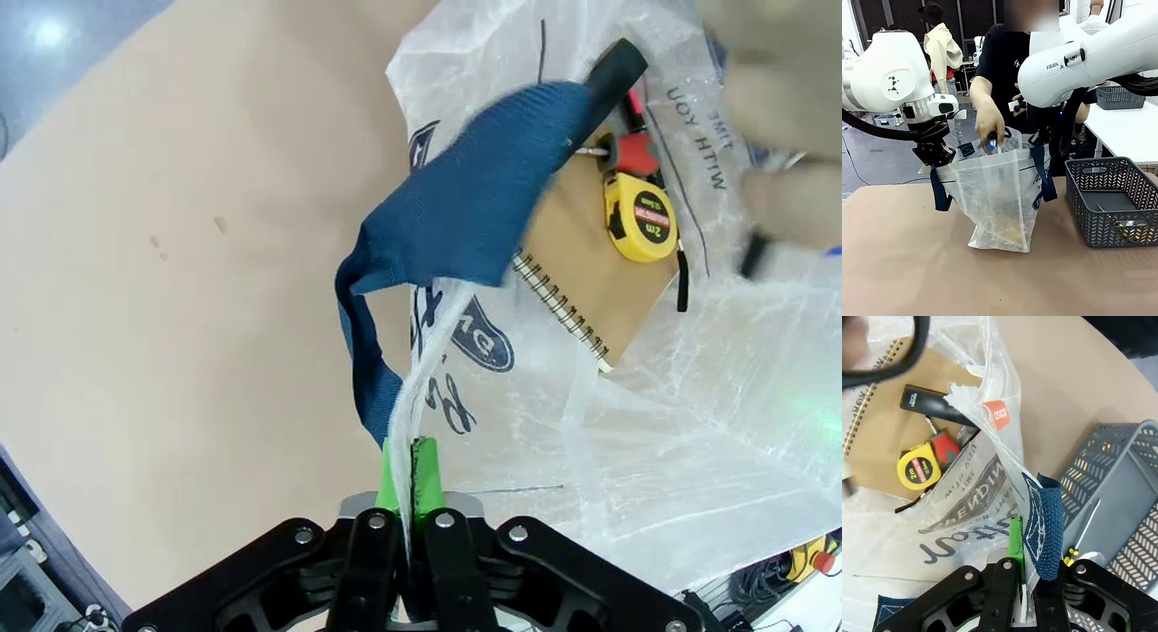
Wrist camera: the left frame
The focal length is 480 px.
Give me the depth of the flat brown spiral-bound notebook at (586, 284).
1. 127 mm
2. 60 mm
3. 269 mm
3. 269 mm
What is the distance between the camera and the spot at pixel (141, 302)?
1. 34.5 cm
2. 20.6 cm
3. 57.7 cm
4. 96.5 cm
1. 34.5 cm
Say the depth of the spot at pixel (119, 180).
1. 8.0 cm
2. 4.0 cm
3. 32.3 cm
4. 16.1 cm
3. 32.3 cm
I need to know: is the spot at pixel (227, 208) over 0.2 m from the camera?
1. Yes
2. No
1. Yes
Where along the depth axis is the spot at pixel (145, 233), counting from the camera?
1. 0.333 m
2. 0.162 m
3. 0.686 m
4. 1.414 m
1. 0.333 m
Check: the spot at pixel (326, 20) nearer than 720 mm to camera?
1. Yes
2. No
1. Yes
